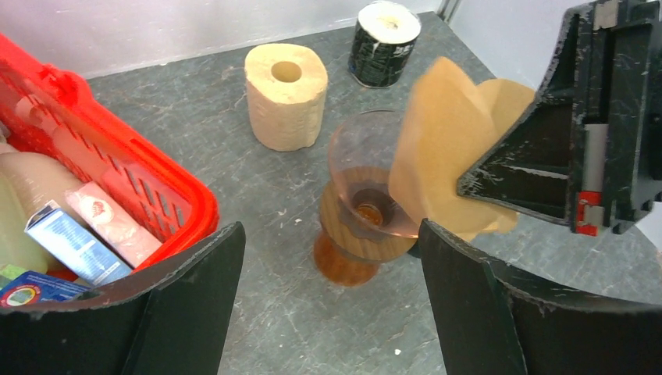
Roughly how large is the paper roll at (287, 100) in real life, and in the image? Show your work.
Real size: about 14.7 cm
Endpoints: (283, 44), (292, 150)
Apparent size = sqrt((292 - 283)^2 + (150 - 44)^2) = 106 px
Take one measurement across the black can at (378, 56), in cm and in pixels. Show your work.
Real size: about 9.5 cm
Endpoints: (351, 49), (405, 63)
Apparent size = sqrt((405 - 351)^2 + (63 - 49)^2) = 56 px
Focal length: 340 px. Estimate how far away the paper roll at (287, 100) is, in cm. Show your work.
Depth = focal length * real size / apparent size = 340 * 14.7 / 106 = 47.2 cm
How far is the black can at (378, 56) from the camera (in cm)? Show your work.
Depth = focal length * real size / apparent size = 340 * 9.5 / 56 = 57.7 cm
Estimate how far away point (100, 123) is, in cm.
20.8
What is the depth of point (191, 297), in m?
0.092
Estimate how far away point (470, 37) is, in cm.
76.4
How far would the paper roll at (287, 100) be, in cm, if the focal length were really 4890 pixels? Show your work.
Depth = focal length * real size / apparent size = 4890 * 14.7 / 106 = 678.1 cm
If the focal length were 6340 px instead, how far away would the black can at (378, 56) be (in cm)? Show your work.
Depth = focal length * real size / apparent size = 6340 * 9.5 / 56 = 1075.5 cm
